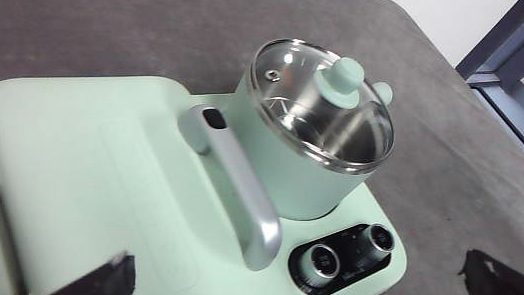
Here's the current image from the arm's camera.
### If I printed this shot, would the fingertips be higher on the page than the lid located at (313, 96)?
No.

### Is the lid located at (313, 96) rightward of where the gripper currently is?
Yes.

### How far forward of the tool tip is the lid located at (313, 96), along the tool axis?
12.2 inches.

